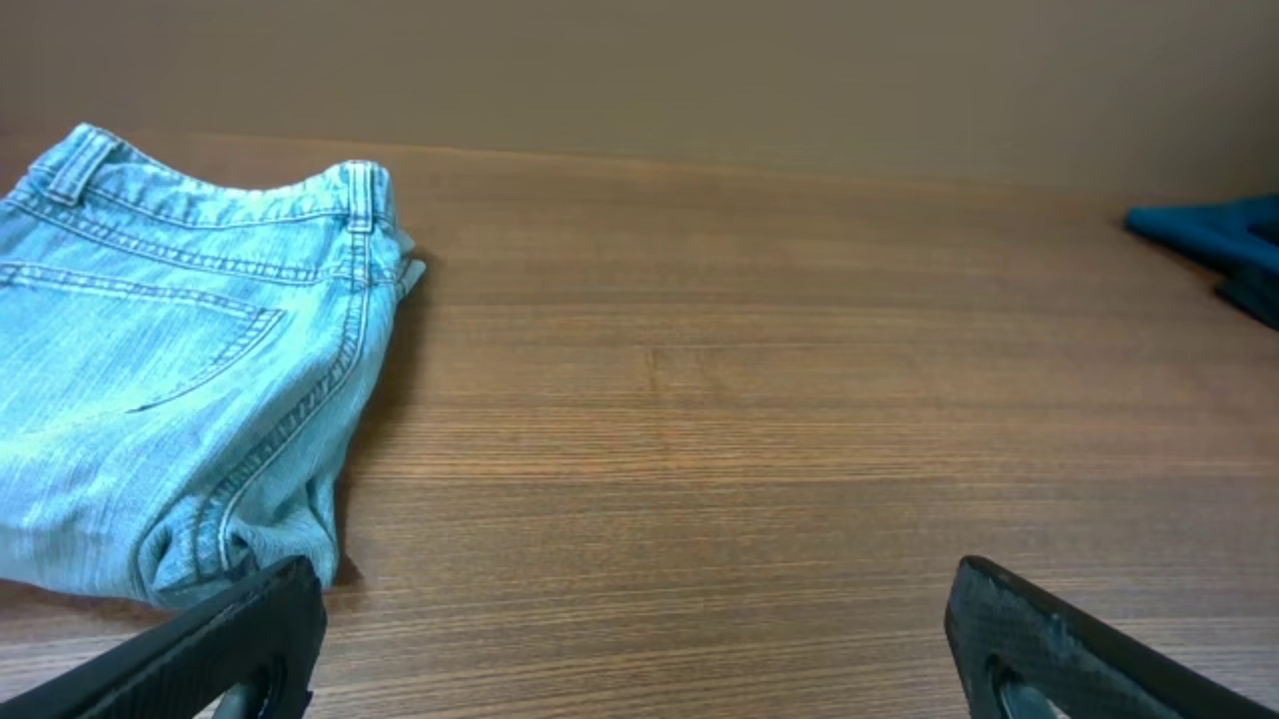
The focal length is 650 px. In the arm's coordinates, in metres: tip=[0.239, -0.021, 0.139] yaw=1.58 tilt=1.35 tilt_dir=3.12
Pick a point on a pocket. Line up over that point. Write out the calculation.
Pocket: at (112, 342)
Going straight down, the gripper lands: below the picture
Gap right in the picture ≈ -0.221 m
Gap up in the picture ≈ 0.172 m
Picture right, in the arm's axes = (cos(yaw), sin(yaw)) = (cos(1.58), sin(1.58)) = (-0.009, 1.000)
Picture up, in the arm's axes = (-sin(yaw), cos(yaw)) = (-1.000, -0.009)
Move = gap right × picture right + gap up × picture up = -0.221 × (-0.009, 1.000) + 0.172 × (-1.000, -0.009) = (-0.170, -0.223) m
Goal = tip + move = (0.239, -0.021) + (-0.170, -0.223) = (0.069, -0.244) m
Length of the move = √((-0.170)² + (-0.223)²) = 0.280 m
Lined up before the move (within 0.02 m)? 0.280 ≥ 0.02, so no
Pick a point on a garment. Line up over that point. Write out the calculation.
Garment: at (202, 296)
Going straight down, the gripper lands: below the picture
Gap right in the picture ≈ -0.205 m
Gap up in the picture ≈ 0.214 m
Picture right, in the arm's axes = (cos(yaw), sin(yaw)) = (cos(1.58), sin(1.58)) = (-0.009, 1.000)
Picture up, in the arm's axes = (-sin(yaw), cos(yaw)) = (-1.000, -0.009)
Move = gap right × picture right + gap up × picture up = -0.205 × (-0.009, 1.000) + 0.214 × (-1.000, -0.009) = (-0.212, -0.207) m
Goal = tip + move = (0.239, -0.021) + (-0.212, -0.207) = (0.027, -0.228) m
Length of the move = √((-0.212)² + (-0.207)²) = 0.296 m
Lined up before the move (within 0.02 m)? 0.296 ≥ 0.02, so no
